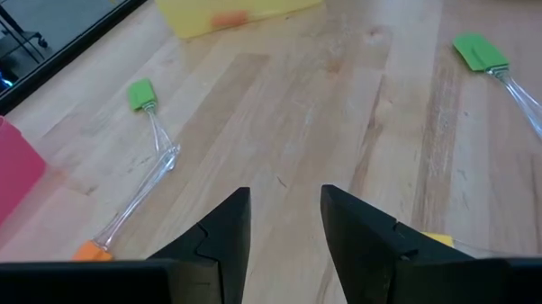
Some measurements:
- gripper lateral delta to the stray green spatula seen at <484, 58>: 22 cm to the right
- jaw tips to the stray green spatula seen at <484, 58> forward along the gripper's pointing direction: 21 cm
